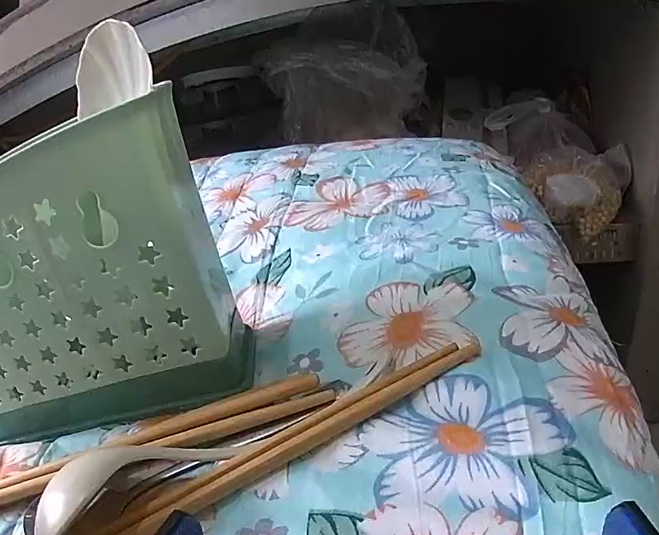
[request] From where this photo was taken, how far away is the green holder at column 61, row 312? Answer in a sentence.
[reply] Its depth is about 20.2 centimeters.
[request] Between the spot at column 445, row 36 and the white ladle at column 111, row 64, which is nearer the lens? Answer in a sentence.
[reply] The white ladle at column 111, row 64 is closer.
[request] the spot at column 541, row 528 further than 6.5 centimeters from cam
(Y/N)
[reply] Y.
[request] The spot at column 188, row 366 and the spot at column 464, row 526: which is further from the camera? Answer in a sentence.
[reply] It's the spot at column 188, row 366.
